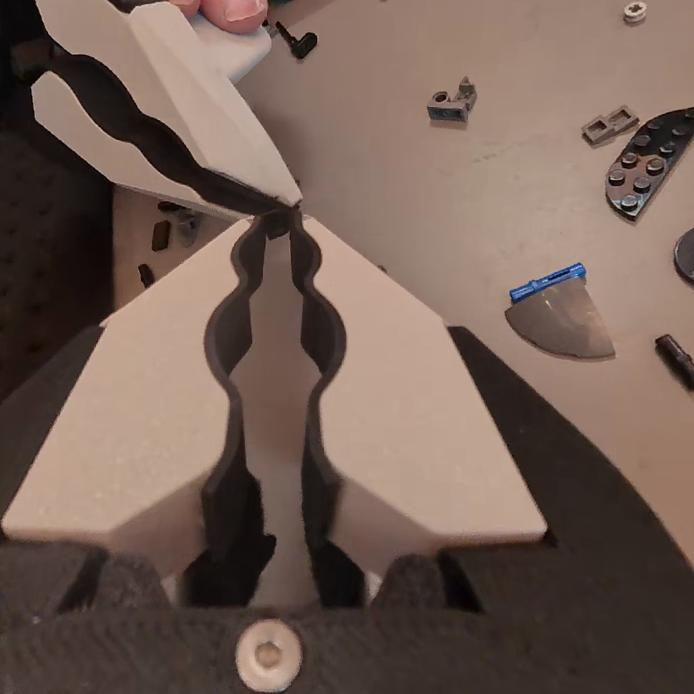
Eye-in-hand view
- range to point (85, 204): 28 centimeters
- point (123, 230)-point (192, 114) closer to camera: point (192, 114)
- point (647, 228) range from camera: 19 centimeters
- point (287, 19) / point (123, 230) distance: 16 centimeters
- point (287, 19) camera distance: 30 centimeters
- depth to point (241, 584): 19 centimeters
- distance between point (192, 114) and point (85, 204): 17 centimeters
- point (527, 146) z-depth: 22 centimeters
